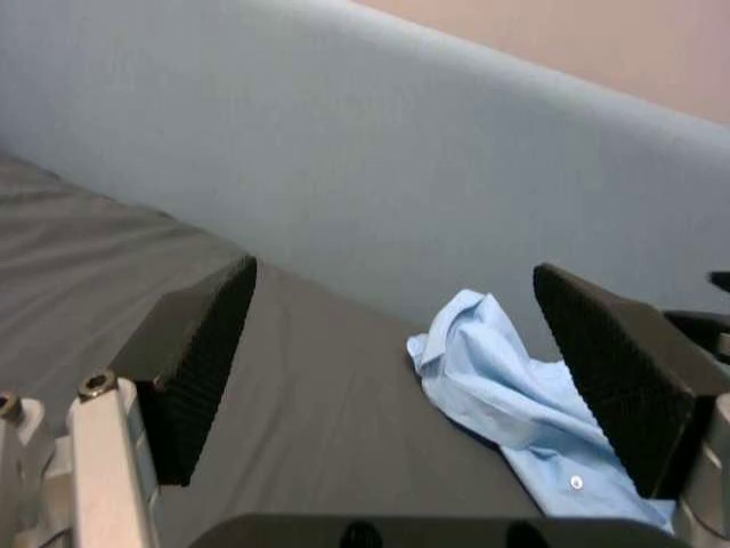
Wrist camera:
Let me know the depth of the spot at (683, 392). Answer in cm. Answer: 7.5
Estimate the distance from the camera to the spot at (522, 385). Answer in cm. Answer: 43.6
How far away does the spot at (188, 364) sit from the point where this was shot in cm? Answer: 8.8
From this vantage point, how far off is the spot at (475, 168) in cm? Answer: 61.3
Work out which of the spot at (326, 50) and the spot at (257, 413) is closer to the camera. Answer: spot at (257, 413)
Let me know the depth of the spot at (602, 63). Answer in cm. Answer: 65.5
